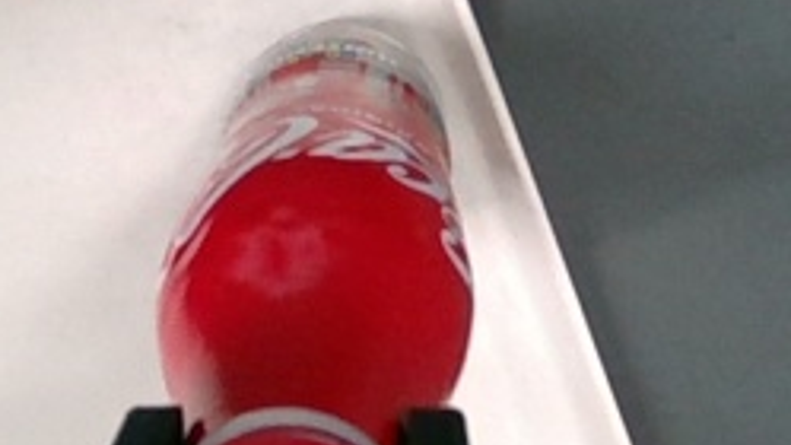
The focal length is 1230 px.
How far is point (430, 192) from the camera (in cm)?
19.0
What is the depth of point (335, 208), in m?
0.17
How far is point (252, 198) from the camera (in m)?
0.18
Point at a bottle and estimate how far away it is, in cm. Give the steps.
Pixel: (316, 309)
Edges: (165, 376), (455, 379)
Size in the image = sqrt((455 - 165)**2 + (379 - 376)**2) = 290 px
Actual size ~ 3.9 cm
Distance from the camera = focal length * actual size / size in the image = 1230 * 3.9 / 290 = 16.5 cm
